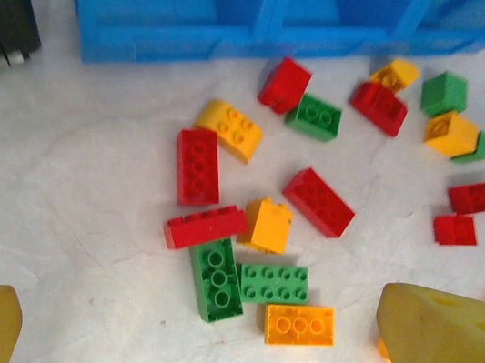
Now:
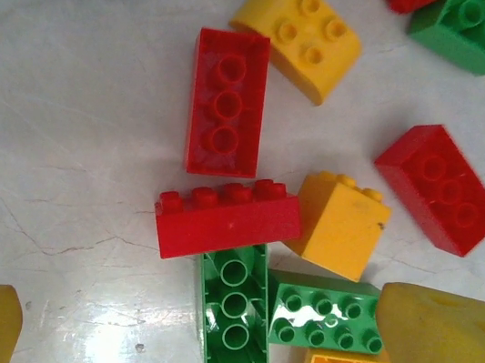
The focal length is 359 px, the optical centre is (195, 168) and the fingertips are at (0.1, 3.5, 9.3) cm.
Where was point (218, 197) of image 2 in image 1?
[201, 215]
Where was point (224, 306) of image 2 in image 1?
[213, 279]
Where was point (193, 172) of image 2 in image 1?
[184, 204]
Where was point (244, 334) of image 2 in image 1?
[226, 297]
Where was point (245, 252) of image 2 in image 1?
[219, 248]
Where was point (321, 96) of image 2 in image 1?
[247, 159]
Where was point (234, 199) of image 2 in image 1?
[210, 215]
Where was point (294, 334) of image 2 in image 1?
[255, 293]
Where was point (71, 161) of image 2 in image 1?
[113, 207]
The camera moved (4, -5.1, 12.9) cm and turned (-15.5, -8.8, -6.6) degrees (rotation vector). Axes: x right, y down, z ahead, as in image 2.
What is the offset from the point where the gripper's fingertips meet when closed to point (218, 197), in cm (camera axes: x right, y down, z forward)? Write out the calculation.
In image 1: (201, 215)
Lens distortion: small
With the camera's turn undone = (201, 215) rotated by (15.5, 8.8, 6.6) degrees = (257, 121)
Disparity in y = 121 − 197 = -76 px
Pixels from centre = 121 − 168 = -47 px
Depth = (focal length × move down − pixels from centre × move ahead) / disparity = (359 × (-5.1) − (-47) × 12.9) / (-76) = (-1830.9 − (-606.3)) / (-76) = -1224.6 / (-76) = 16.1 cm
Right of the camera = (x − centre x) × depth / focal length = (218 − 195) × 16.1 / 359 = 1.0 cm
Down from the camera = (y − centre y) × depth / focal length = (197 − 168) × 16.1 / 359 = 1.3 cm
From the fingertips = (right, down, depth) − fingertips = (1.0, 1.3, 16.1) − (0.1, 3.5, 9.3) = (0.9, -2.2, 6.8) cm
If I closed now, would that point be between the fingertips? no
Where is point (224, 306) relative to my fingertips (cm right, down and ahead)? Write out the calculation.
In image 1: (213, 279)
Lens distortion: small
With the camera's turn undone = (213, 279) rotated by (15.5, 8.8, 6.6) degrees = (260, 184)
Disparity in y = 184 − 306 = -122 px
Pixels from centre = 184 − 168 = 16 px
Depth = (focal length × move down − pixels from centre × move ahead) / disparity = (359 × (-5.1) − 16 × 12.9) / (-122) = (-1830.9 − 206.4) / (-122) = -2037.3 / (-122) = 16.7 cm
Right of the camera = (x − centre x) × depth / focal length = (224 − 195) × 16.7 / 359 = 1.3 cm
Down from the camera = (y − centre y) × depth / focal length = (306 − 168) × 16.7 / 359 = 6.4 cm
From the fingertips = (right, down, depth) − fingertips = (1.3, 6.4, 16.7) − (0.1, 3.5, 9.3) = (1.2, 2.9, 7.4) cm
If I closed now, would that point be between the fingertips? no
